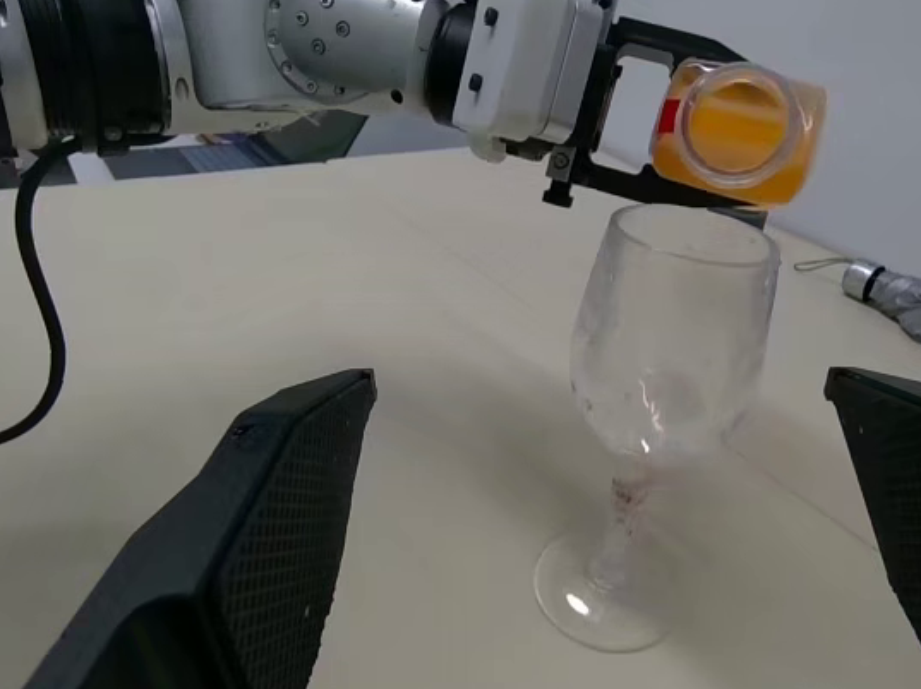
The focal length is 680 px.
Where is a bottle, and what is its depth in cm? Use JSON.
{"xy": [738, 129], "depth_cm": 22.4}
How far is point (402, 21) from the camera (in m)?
0.249
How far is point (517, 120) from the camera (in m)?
0.211
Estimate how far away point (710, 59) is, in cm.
24.7
